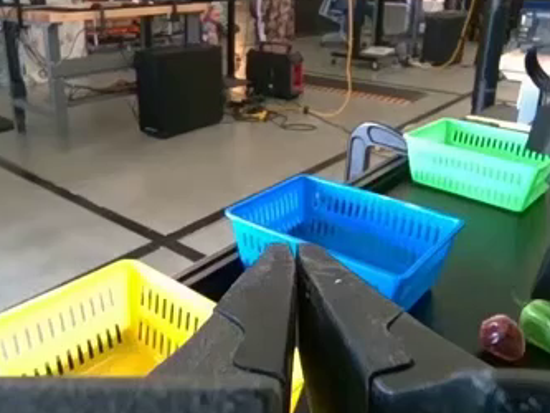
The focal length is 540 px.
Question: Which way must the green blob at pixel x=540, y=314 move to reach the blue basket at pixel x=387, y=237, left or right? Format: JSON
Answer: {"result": "left"}

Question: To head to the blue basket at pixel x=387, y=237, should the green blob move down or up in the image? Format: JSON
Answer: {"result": "up"}

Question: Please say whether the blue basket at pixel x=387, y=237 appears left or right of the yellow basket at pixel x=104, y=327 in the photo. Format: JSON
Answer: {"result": "right"}

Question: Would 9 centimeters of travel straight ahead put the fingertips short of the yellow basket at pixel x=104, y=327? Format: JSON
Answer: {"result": true}

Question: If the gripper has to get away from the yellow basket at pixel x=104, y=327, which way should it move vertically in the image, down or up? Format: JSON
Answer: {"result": "up"}

